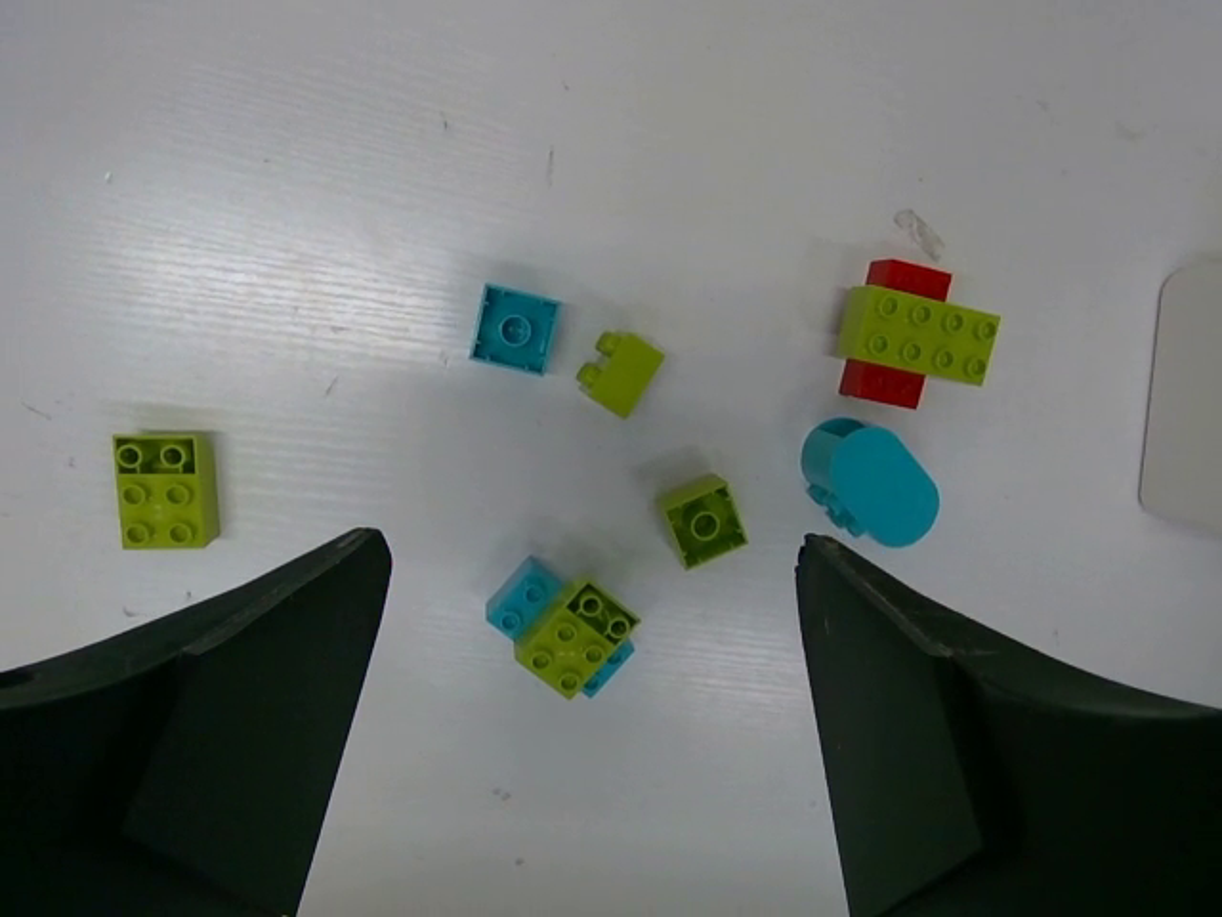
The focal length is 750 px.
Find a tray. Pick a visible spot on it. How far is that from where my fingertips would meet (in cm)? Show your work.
Where the fingertips would meet: at (580, 549), depth ≈ 14.9 cm
Tray: at (1188, 392), depth ≈ 36.0 cm
Forward = object depth - fingertip depth = 36.0 - 14.9 = 21.1 cm
Right of the fingertips ≈ 28.6 cm
Down from the fingertips ≈ -5.2 cm
Distance = √(forward² + right² + down²) = √(21.1² + 28.6² + (-5.2)²) = 35.9 cm
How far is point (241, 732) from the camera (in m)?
0.09
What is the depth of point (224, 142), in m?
0.30
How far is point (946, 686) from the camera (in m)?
0.08
